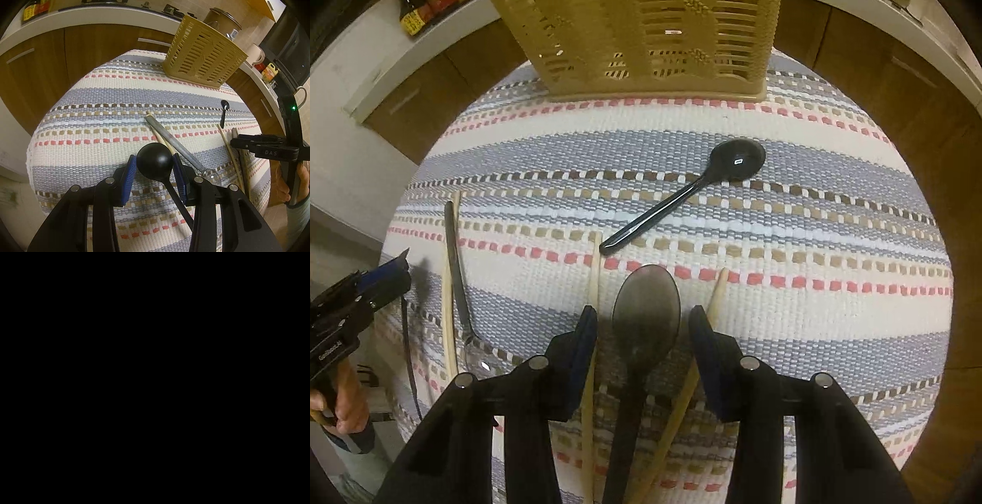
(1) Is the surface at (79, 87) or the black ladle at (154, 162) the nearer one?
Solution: the black ladle at (154, 162)
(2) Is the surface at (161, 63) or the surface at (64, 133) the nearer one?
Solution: the surface at (64, 133)
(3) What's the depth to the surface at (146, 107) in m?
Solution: about 0.191 m
